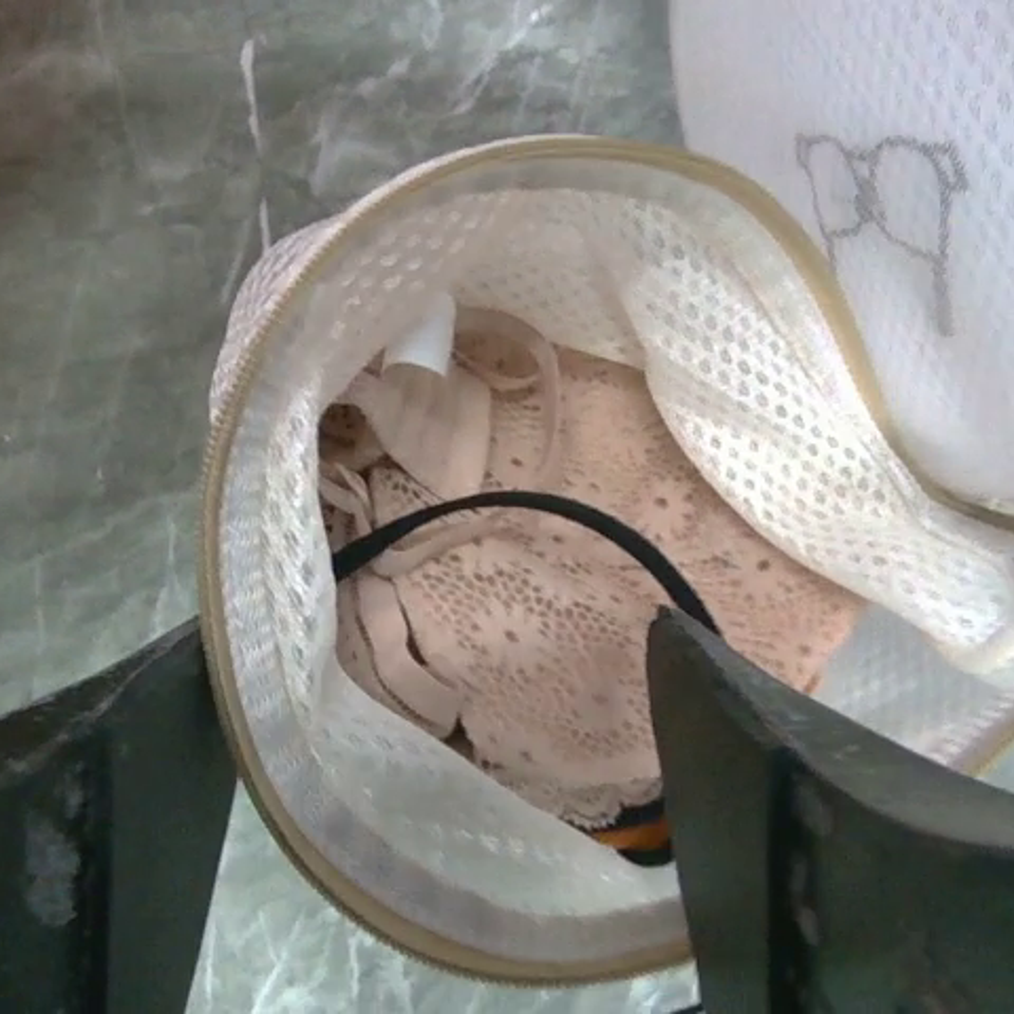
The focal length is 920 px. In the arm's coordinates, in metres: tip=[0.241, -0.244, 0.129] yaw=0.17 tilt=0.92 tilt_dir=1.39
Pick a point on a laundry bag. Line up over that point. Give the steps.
Laundry bag: at (630, 379)
Where the gripper would land: (380, 590)
Gap right in the image ≈ 0.058 m
Gap up in the image ≈ 0.046 m
Image right, in the arm's axes = (cos(yaw), sin(yaw)) = (cos(0.17), sin(0.17)) = (0.986, 0.169)
Image up, in the arm's axes = (-sin(yaw), cos(yaw)) = (-0.169, 0.986)
Move = gap right * image right + gap up * image up = 0.058 * (0.986, 0.169) + 0.046 * (-0.169, 0.986) = (0.049, 0.055) m
Target = tip + move = (0.241, -0.244) + (0.049, 0.055) = (0.290, -0.189) m
Length of the move = sqrt(0.049^2 + 0.055^2) = 0.074 m
Lined up to begin with (within 0.02 m)? 0.074 >= 0.02, so no
